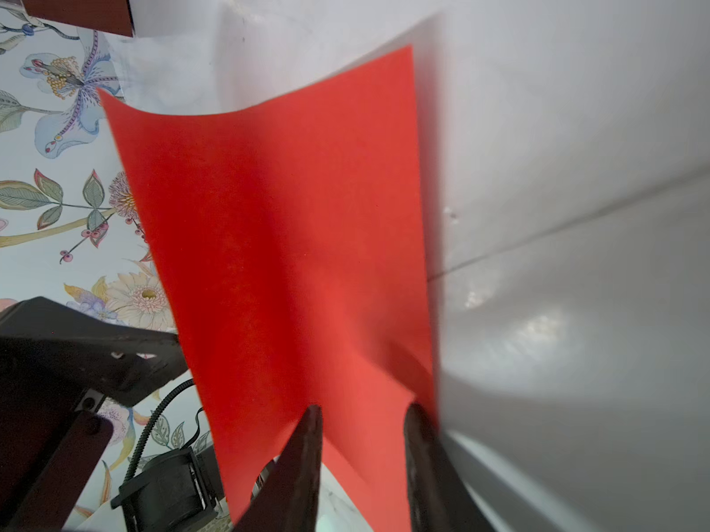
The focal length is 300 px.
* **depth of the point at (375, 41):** 5.9 cm
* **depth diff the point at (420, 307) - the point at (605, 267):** 3.3 cm
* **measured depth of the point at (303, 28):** 7.4 cm
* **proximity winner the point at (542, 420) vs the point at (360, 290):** the point at (542, 420)
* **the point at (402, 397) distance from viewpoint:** 9.7 cm
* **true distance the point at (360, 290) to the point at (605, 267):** 6.3 cm
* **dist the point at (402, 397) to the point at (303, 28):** 10.4 cm
